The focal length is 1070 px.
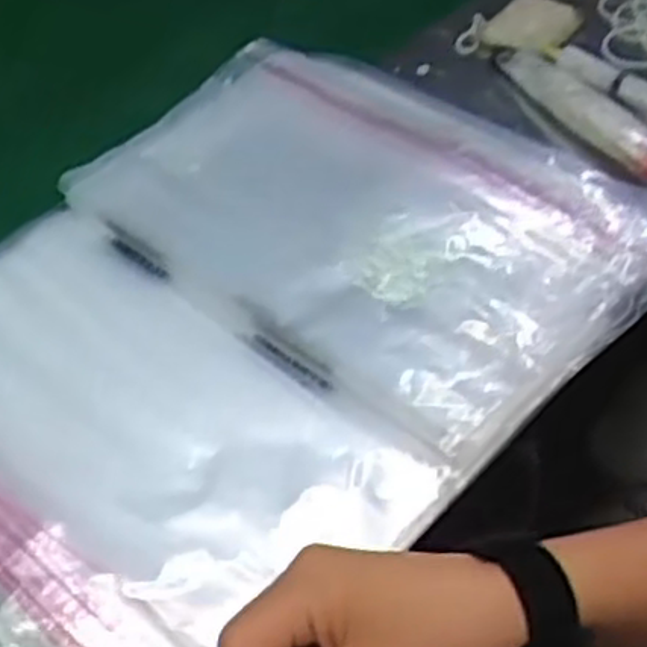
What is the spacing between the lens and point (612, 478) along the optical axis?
1.31 meters

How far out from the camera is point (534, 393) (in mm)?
550

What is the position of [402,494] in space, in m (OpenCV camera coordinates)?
(0.038, 0.084, 0.523)

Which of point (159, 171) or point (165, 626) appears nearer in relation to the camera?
point (165, 626)

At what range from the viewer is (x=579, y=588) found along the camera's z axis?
1.323 ft

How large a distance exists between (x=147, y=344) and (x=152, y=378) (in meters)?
0.02

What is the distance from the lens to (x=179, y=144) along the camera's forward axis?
667 mm

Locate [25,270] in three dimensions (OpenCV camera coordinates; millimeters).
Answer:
(-173, -31, 613)

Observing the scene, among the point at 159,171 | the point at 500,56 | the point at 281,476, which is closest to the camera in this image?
the point at 281,476

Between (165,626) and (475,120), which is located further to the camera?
(475,120)

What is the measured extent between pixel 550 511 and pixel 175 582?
887 mm

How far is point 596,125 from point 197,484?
1.157 feet

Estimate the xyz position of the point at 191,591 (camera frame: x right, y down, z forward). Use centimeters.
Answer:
(-6.0, 12.3, 48.5)

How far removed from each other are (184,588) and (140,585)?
0.02 meters

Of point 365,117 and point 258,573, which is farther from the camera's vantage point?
point 365,117

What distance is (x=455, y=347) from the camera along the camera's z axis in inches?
21.70

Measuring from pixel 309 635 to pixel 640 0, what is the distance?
57.6cm

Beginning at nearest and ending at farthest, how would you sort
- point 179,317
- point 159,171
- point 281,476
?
point 281,476 → point 179,317 → point 159,171

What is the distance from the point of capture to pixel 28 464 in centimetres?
52.3

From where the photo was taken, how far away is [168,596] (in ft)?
1.59

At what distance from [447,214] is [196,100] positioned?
0.648ft

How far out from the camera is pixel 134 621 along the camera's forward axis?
0.47 m

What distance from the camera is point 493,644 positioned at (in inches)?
15.09
